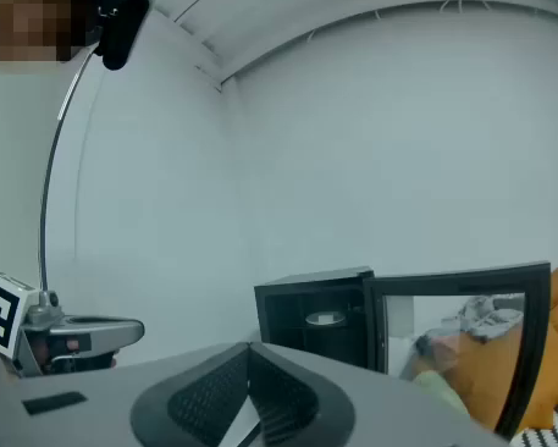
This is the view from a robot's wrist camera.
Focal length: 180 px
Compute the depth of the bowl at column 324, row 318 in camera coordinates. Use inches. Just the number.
24.5
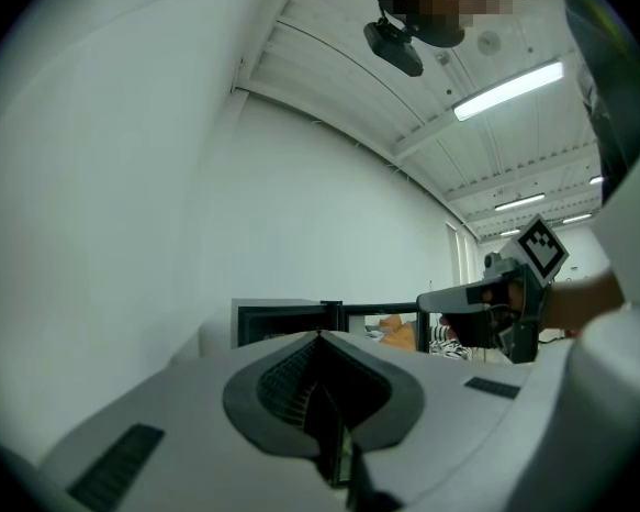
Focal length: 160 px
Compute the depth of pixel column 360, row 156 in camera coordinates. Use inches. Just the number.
72.1
